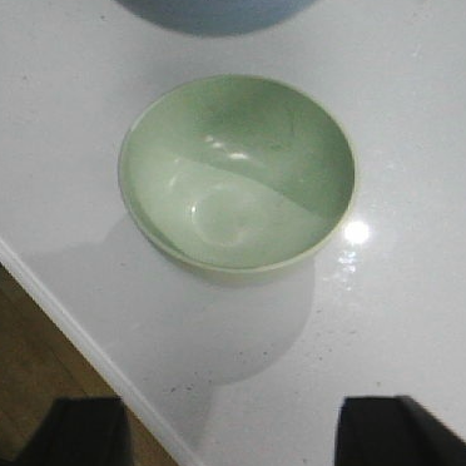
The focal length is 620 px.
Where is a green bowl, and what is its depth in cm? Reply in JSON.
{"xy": [238, 167], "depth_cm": 38.9}
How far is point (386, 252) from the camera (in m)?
0.389
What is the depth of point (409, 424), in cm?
10.1
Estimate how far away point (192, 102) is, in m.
0.367
